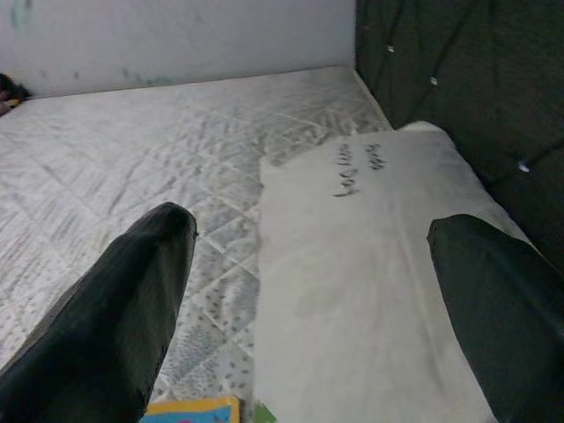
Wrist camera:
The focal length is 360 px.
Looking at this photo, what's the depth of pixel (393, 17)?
82.0 centimeters

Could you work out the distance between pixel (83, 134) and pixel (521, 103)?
109.0 centimeters

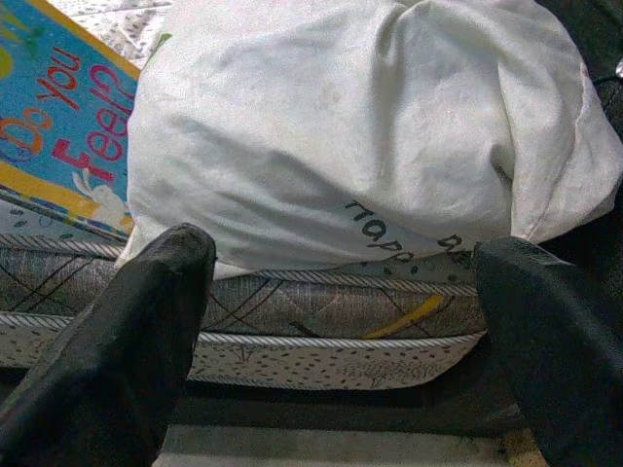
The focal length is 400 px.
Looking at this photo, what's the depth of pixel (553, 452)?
7.1 centimeters

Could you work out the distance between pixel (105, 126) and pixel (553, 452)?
36.2 centimeters

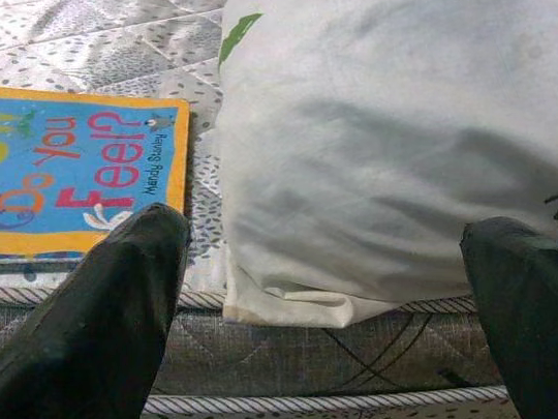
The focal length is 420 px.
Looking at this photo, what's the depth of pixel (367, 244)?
20.1 centimeters

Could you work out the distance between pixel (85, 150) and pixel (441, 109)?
24.5 centimeters

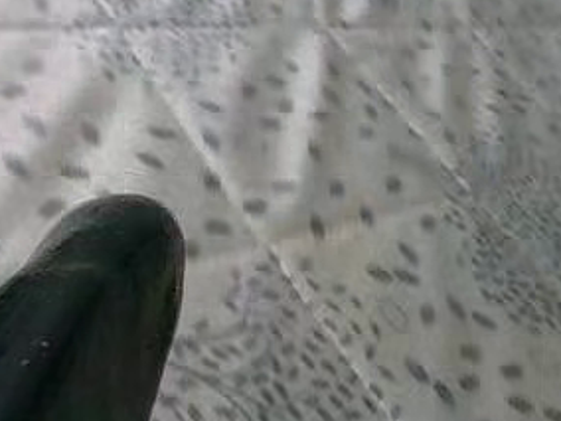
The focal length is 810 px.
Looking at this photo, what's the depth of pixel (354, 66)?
33.8 centimeters

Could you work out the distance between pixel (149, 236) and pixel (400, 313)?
16.5 centimeters

